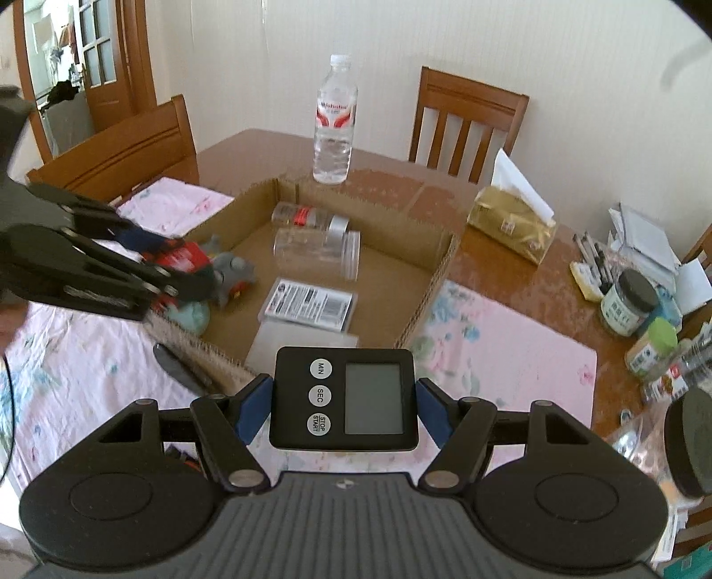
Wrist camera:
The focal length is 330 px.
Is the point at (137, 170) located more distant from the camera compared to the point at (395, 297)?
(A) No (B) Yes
B
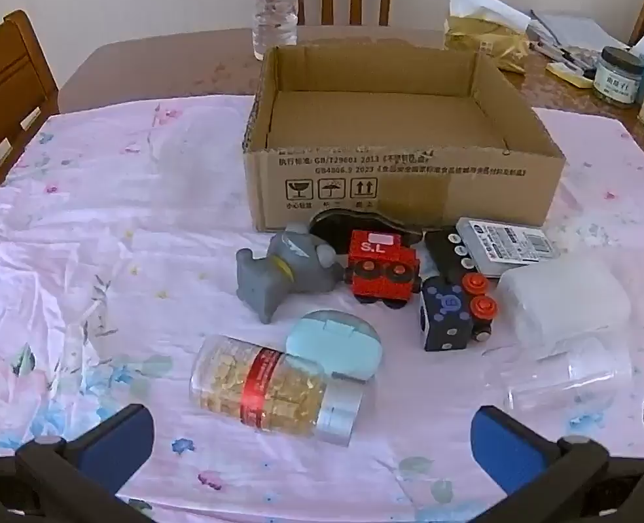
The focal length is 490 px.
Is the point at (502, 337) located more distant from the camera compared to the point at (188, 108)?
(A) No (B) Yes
A
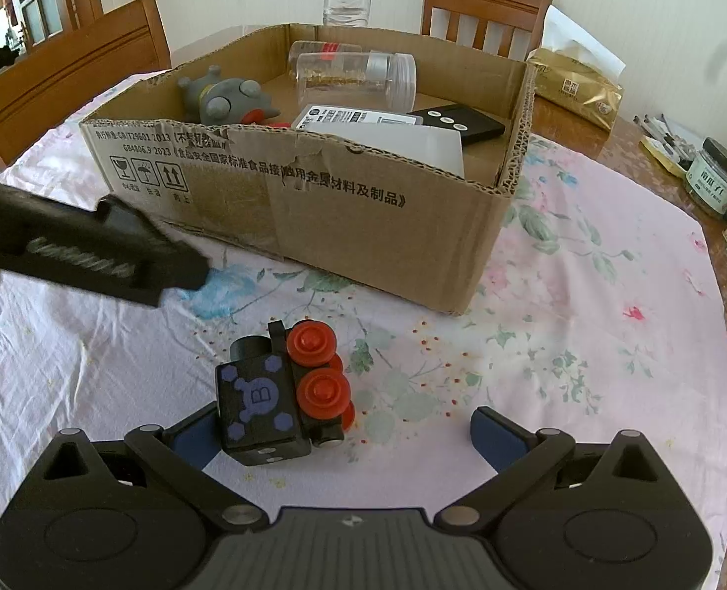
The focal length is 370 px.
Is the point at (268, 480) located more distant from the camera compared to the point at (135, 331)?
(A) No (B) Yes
A
